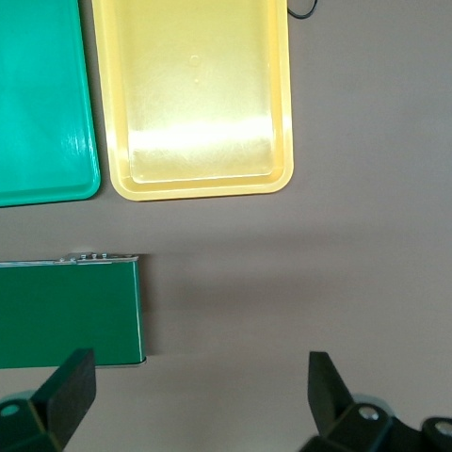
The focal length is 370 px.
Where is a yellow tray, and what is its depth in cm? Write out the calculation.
Position in the image: (279, 94)
Opposite edges: (102, 101), (290, 93)
Span in pixels = √((290 − 102)² + (101 − 93)²) = 188 px
Actual span ≈ 26.6 cm
Distance from the camera = focal length × actual span / span in pixels = 370 × 26.6 / 188 = 52.4 cm
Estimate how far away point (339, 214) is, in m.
0.561
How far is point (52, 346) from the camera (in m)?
0.513
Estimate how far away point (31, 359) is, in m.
0.514
